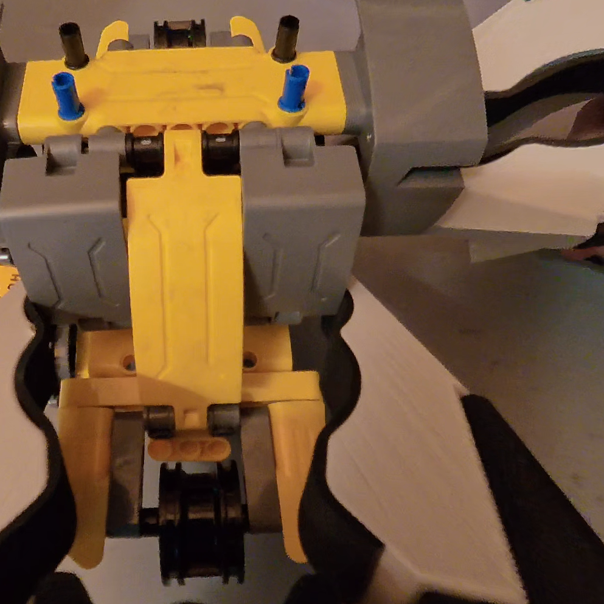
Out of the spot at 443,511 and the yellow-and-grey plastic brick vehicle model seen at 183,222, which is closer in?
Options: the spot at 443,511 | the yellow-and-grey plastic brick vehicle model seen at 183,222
the spot at 443,511
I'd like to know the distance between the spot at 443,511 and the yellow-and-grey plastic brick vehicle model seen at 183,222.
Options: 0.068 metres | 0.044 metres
0.068 metres
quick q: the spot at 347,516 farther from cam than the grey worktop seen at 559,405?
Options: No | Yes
No
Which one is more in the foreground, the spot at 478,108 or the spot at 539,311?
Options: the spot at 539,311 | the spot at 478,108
the spot at 478,108
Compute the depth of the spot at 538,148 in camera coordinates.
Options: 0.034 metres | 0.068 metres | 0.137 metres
0.137 metres
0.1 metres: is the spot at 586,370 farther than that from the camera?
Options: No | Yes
Yes
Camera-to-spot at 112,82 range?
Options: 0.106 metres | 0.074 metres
0.106 metres
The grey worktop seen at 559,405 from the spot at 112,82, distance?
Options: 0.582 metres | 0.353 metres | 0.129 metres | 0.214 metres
0.214 metres
